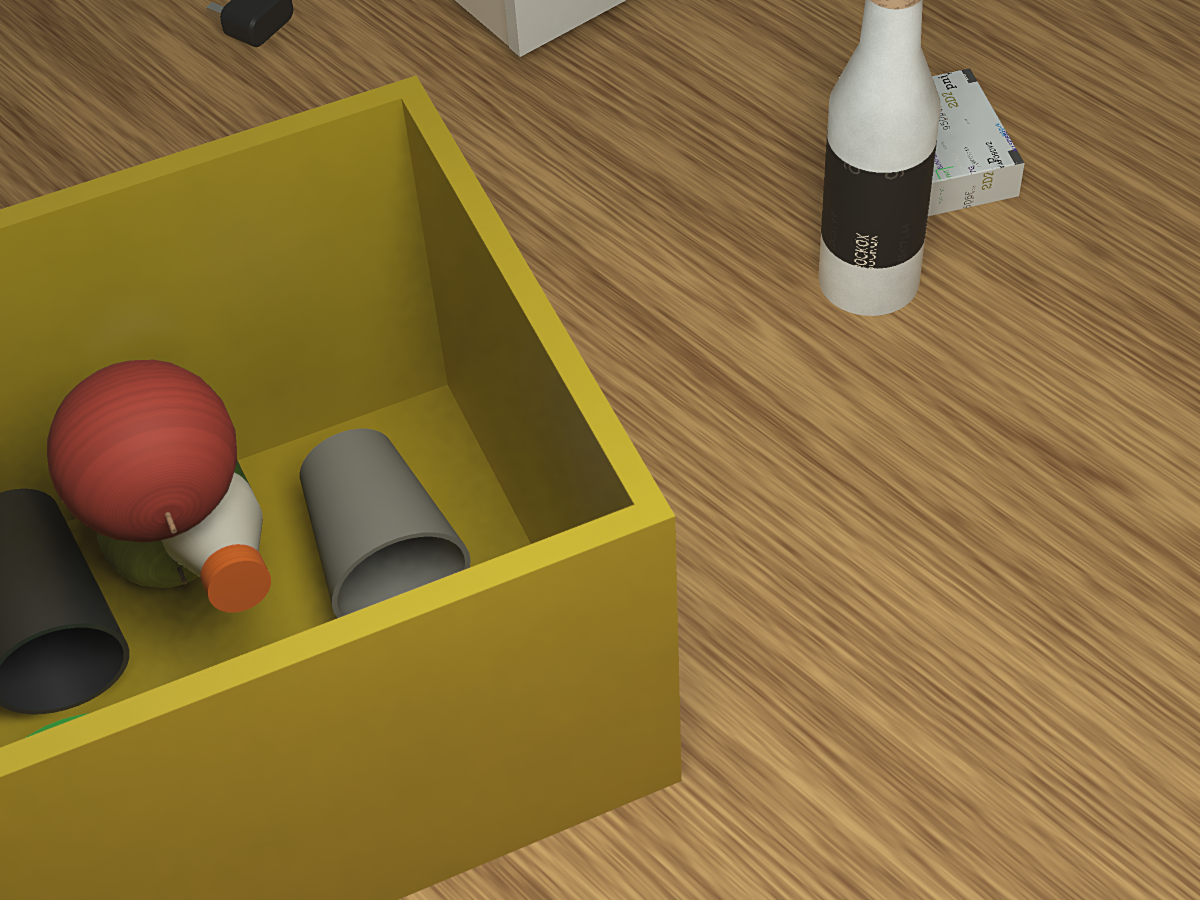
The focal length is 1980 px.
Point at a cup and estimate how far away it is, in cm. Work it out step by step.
Pixel: (48, 603)
Edge pixels: (65, 518), (65, 709)
Size in pixels = 709 − 518 = 191 px
Actual size ≈ 9.9 cm
Depth = focal length × actual size ÷ size in pixels = 1980 × 9.9 ÷ 191 = 102.6 cm
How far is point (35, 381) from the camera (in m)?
1.01
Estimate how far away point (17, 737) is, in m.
1.01
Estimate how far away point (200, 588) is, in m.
1.06
